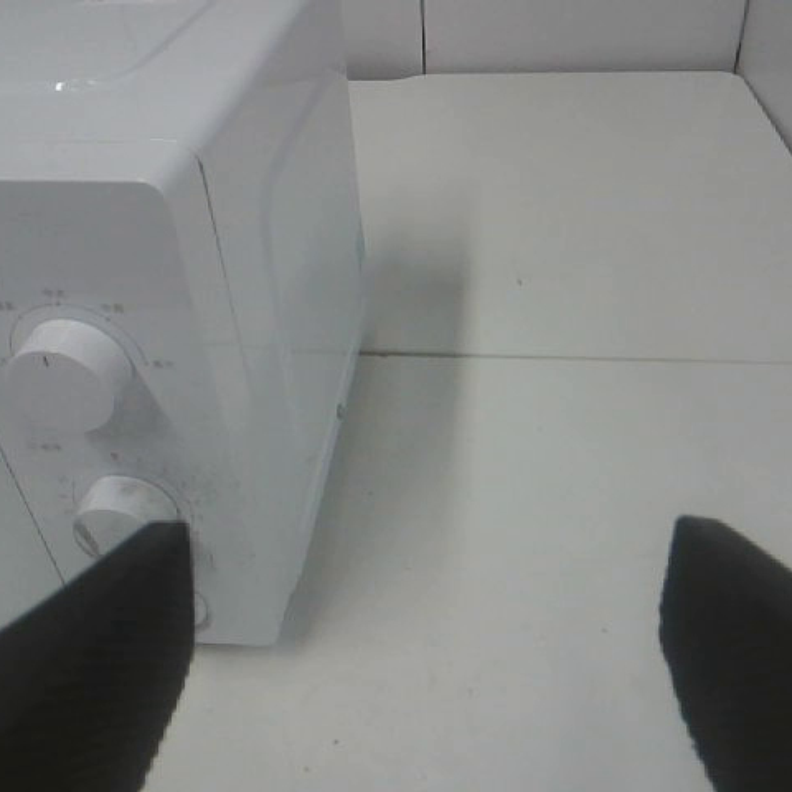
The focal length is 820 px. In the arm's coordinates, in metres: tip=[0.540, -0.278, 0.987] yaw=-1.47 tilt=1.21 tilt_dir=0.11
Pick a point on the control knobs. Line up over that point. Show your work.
Control knobs: pixel (56, 362)
Going straight down, the gripper lands: below the picture
Gap right in the picture ≈ -0.121 m
Gap up in the picture ≈ 0.139 m
Picture right, in the arm's axes = (cos(yaw), sin(yaw)) = (cos(-1.47), sin(-1.47)) = (0.101, -0.995)
Picture up, in the arm's axes = (-sin(yaw), cos(yaw)) = (0.995, 0.101)
Move = gap right × picture right + gap up × picture up = -0.121 × (0.101, -0.995) + 0.139 × (0.995, 0.101) = (0.126, 0.134) m
Goal = tip + move = (0.540, -0.278) + (0.126, 0.134) = (0.666, -0.144) m
Length of the move = √(0.126² + 0.134²) = 0.184 m
Lined up before the move (within 0.02 m)? 0.184 ≥ 0.02, so no
